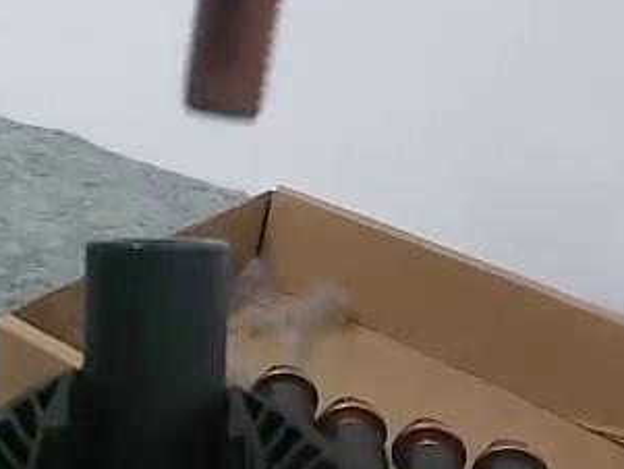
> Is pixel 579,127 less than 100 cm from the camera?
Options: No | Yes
Yes
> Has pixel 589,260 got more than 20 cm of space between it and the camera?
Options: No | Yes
Yes
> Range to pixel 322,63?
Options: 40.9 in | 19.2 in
19.2 in
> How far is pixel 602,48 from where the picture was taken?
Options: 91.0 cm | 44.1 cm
44.1 cm
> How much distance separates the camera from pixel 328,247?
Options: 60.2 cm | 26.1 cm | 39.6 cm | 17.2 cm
39.6 cm
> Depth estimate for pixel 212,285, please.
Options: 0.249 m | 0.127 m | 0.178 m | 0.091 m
0.127 m
